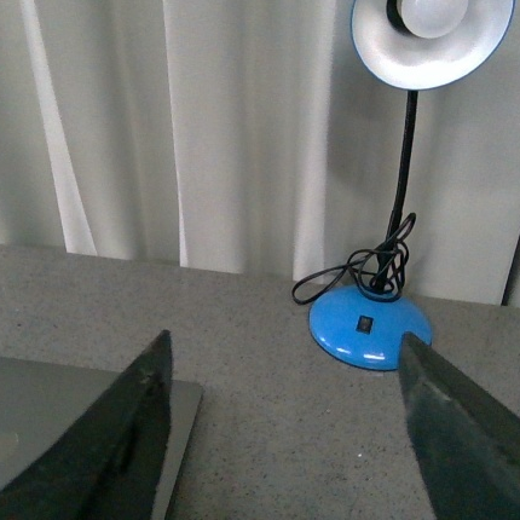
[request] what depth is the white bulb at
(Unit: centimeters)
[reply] 35.5 centimeters, roughly.
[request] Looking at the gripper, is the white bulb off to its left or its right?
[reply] That's right.
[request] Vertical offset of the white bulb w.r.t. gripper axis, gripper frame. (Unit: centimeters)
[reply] A correction of 4.2 centimeters up.
